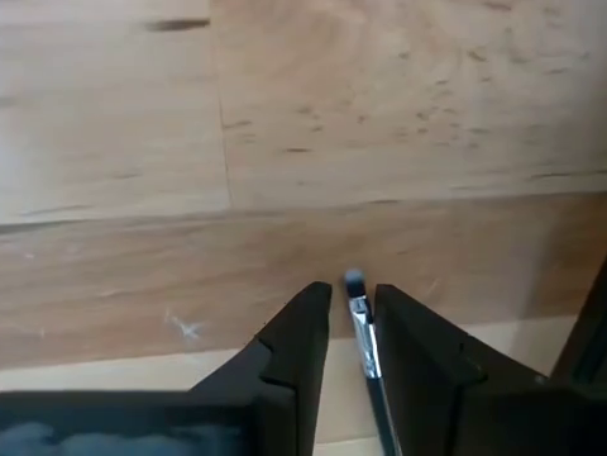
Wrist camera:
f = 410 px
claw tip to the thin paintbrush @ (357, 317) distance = 8 mm
